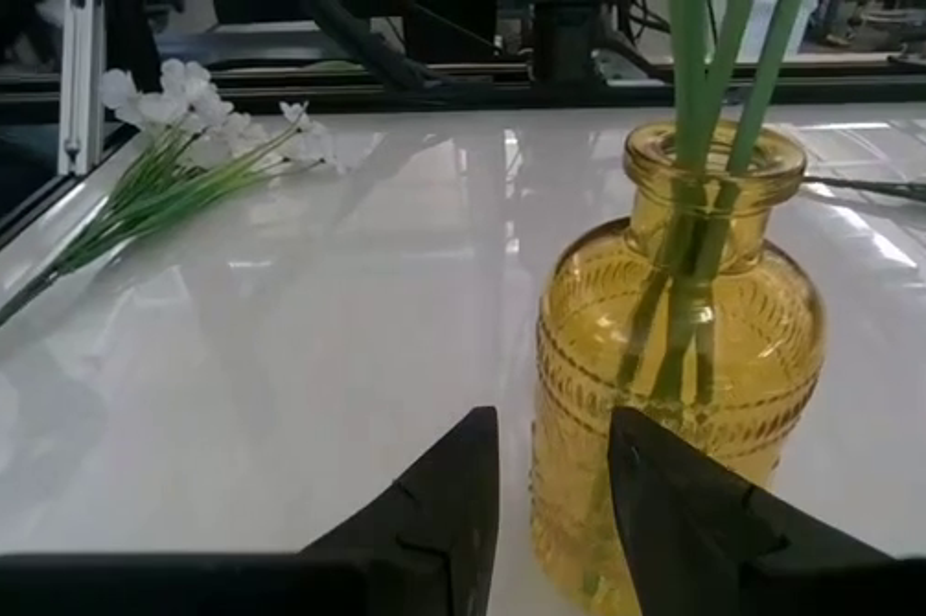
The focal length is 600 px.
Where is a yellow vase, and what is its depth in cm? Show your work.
Position in the image: (682, 337)
Edges: (538, 366), (816, 377)
Span in pixels = √((816 − 538)² + (377 − 366)²) = 278 px
Physical span ≈ 6.2 cm
Depth = focal length × physical span / span in pixels = 600 × 6.2 / 278 = 13.4 cm
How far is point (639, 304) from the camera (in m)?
0.127
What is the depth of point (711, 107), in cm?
10.8
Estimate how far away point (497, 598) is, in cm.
17.5
